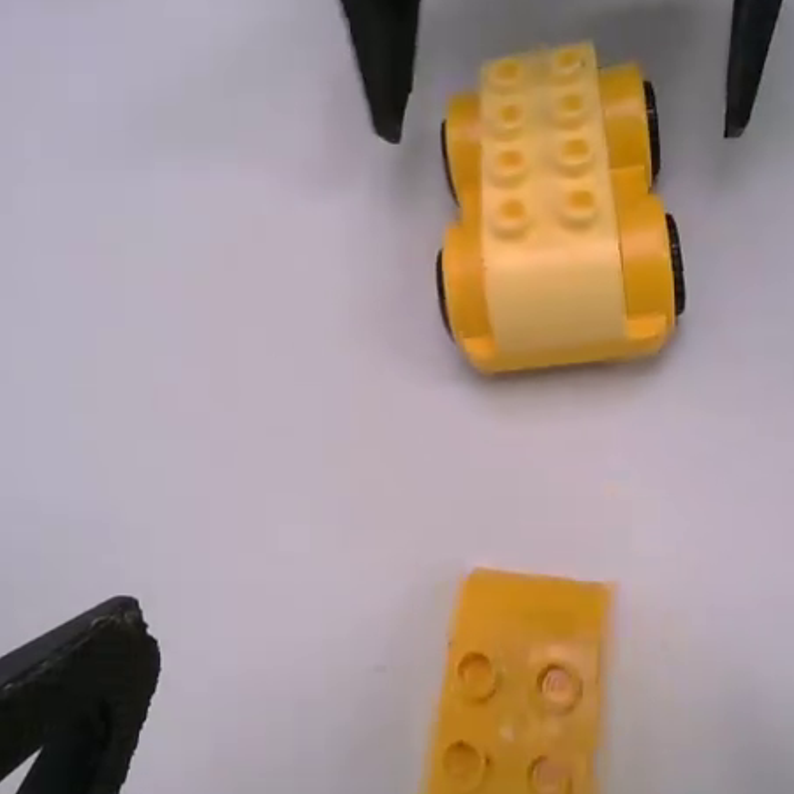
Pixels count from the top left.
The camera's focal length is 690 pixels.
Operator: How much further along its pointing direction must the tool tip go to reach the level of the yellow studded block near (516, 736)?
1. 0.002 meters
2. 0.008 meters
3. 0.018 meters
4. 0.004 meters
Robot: 3
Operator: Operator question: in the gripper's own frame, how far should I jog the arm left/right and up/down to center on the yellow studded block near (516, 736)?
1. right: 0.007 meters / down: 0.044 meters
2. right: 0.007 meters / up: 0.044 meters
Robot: 1
